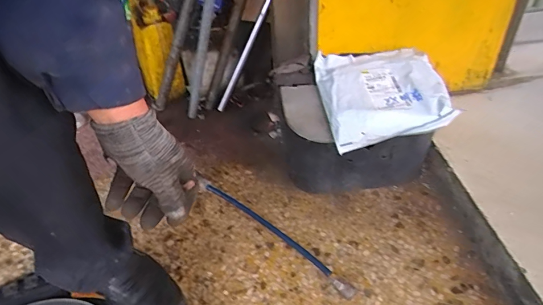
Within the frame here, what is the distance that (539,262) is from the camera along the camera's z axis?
692 millimetres

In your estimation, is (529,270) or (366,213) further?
(366,213)

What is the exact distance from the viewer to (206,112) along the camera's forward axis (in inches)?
47.87

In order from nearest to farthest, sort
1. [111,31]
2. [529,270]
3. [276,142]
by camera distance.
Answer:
[111,31]
[529,270]
[276,142]

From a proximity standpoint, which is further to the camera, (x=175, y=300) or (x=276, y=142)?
(x=276, y=142)

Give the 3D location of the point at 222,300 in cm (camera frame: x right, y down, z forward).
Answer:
(-9.6, 28.7, 74.7)

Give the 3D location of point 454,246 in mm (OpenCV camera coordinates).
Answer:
(389, 199, 817)

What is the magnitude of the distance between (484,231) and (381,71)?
405 millimetres

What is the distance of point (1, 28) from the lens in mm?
288

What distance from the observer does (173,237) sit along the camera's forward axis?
0.864m

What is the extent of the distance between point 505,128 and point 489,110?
0.230 ft

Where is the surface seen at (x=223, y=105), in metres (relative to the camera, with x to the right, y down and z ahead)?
(-0.150, -0.146, 1.199)

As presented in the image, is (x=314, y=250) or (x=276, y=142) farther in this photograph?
(x=276, y=142)

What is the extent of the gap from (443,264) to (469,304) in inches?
3.38

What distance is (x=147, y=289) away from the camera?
2.070 feet

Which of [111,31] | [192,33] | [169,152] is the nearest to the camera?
[111,31]

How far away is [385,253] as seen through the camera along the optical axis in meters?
0.808

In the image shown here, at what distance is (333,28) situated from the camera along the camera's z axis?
40.68 inches

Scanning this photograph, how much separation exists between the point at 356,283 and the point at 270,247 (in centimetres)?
19.3

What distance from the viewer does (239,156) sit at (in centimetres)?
111.1

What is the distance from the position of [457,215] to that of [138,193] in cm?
71.6

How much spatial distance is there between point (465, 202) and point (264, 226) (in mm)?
440

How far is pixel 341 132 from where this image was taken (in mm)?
785
